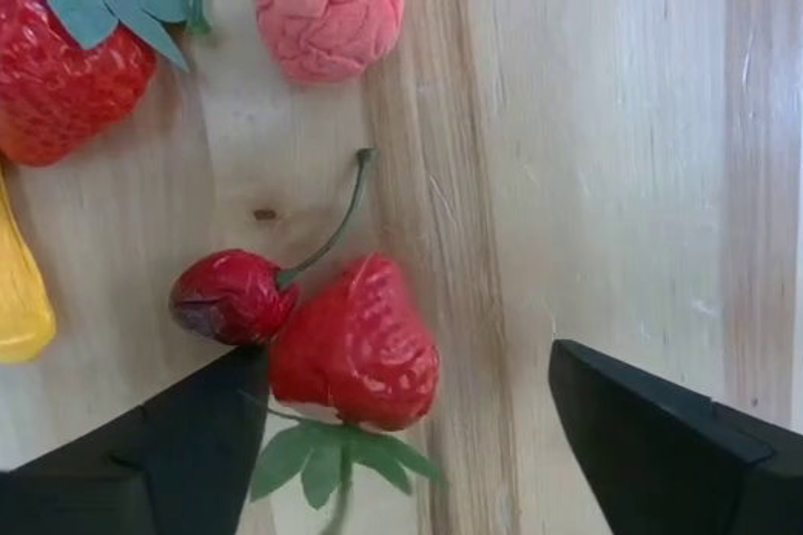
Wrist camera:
**Question:** Calculate the gripper-frame translation, excluding approach, that aligns the gripper with the cherry at (231, 296). A rough figure will do.
**Answer:** left: 4 centimeters and up: 2 centimeters

